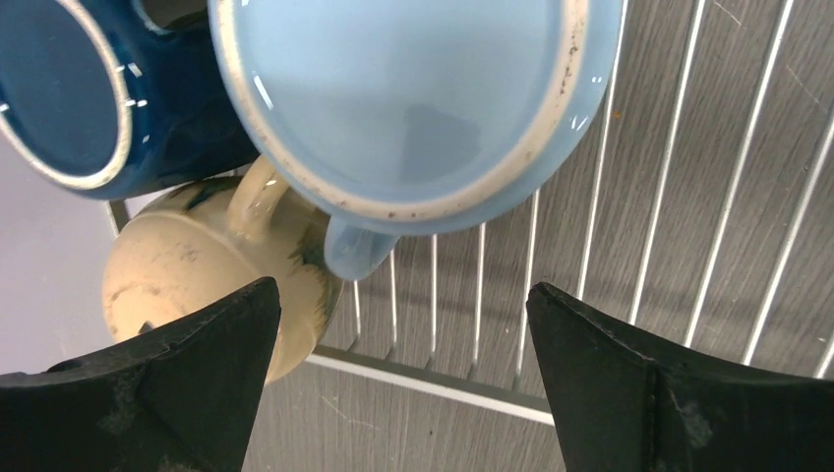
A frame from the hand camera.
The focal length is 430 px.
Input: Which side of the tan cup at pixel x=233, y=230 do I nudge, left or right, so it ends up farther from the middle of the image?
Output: right
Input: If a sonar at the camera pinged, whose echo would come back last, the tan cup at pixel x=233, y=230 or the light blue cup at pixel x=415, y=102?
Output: the tan cup
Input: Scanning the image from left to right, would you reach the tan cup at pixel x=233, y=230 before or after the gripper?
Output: before
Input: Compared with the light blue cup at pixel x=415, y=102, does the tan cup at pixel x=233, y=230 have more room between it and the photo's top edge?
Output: yes
